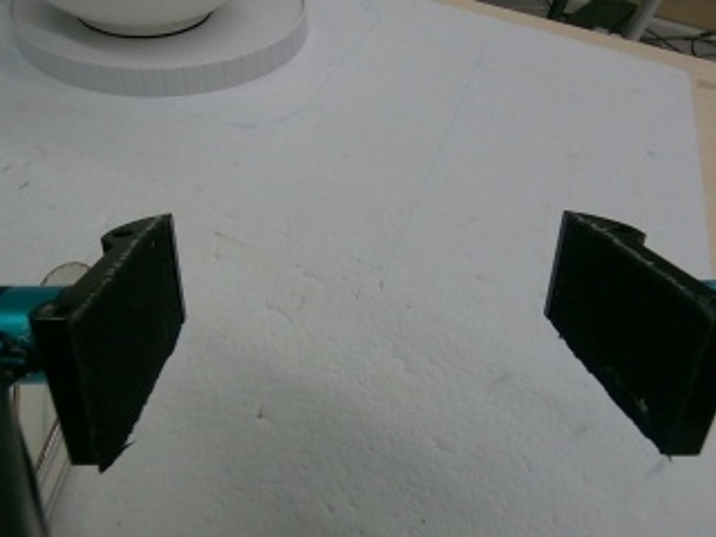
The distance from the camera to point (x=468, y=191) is 21.8 centimetres.
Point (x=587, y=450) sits 14.8 centimetres from the camera.
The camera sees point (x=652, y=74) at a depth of 31.3 centimetres.
